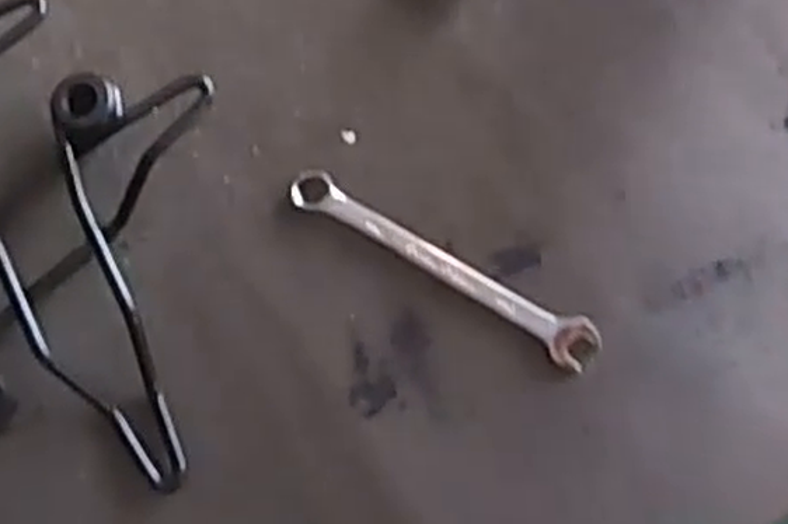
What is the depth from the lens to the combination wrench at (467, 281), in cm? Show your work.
Opposite edges: (297, 177), (595, 356)
True size across the line of sight ≈ 17.4 cm
Size in the image = √((595 − 297)² + (356 − 177)²) = 348 px
Focal length ≈ 1040 px
Distance from the camera = focal length × true size / size in the image = 1040 × 17.4 / 348 = 52.0 cm
